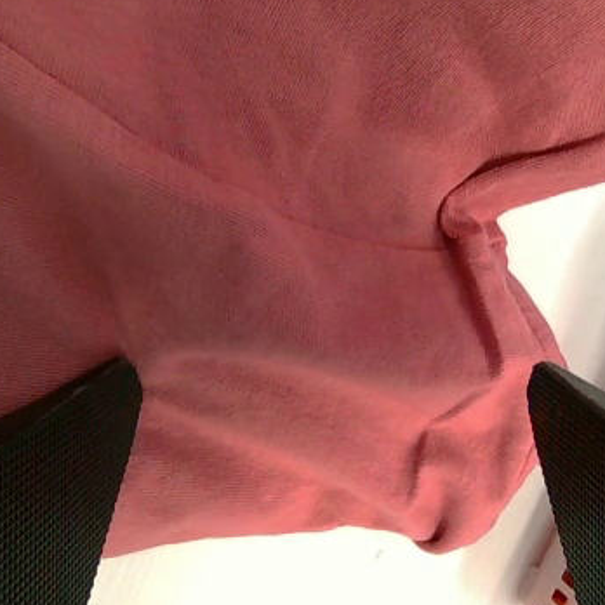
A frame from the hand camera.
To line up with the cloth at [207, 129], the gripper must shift left.
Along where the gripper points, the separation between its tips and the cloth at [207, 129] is 2.9 centimeters.
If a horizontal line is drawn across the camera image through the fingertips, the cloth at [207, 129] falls above it.
